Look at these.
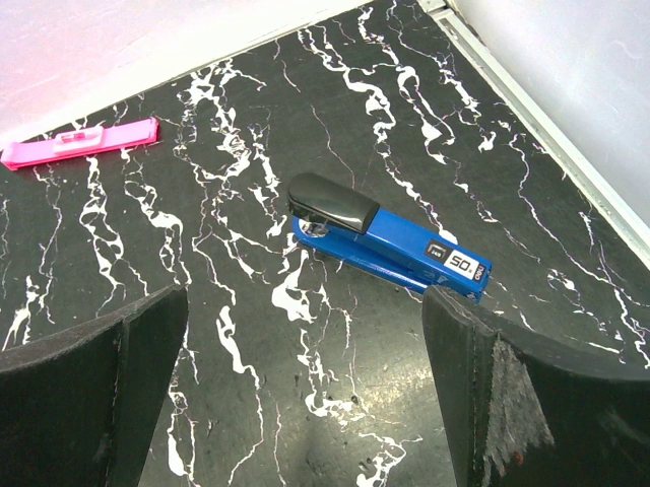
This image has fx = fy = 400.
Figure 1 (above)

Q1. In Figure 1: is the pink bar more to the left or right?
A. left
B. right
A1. A. left

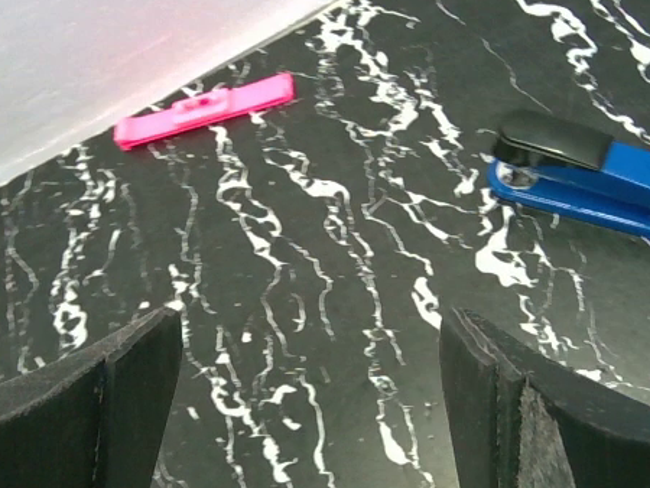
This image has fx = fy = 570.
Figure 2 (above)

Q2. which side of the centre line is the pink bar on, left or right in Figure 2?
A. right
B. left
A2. B. left

